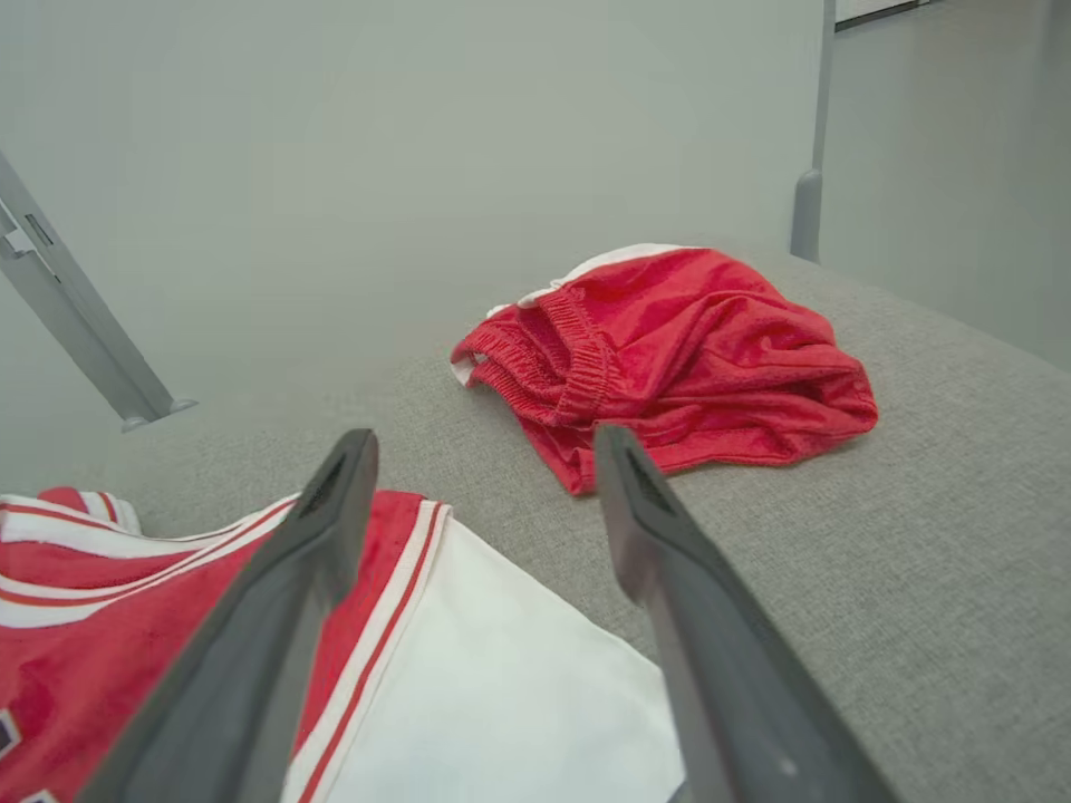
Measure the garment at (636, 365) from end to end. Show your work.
Actual size ≈ 15.9 cm
Opposite edges: (492, 386), (834, 337)
Size in pixels = √((834 − 492)² + (386 − 337)²) = 345 px
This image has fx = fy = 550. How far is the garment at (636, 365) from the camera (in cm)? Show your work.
Depth = focal length × actual size / size in pixels = 550 × 15.9 / 345 = 25.3 cm
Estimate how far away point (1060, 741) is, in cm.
14.7
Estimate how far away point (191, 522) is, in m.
0.296
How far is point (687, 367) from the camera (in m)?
0.260
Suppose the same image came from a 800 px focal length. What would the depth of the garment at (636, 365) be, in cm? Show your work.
Depth = focal length × actual size / size in pixels = 800 × 15.9 / 345 = 36.9 cm
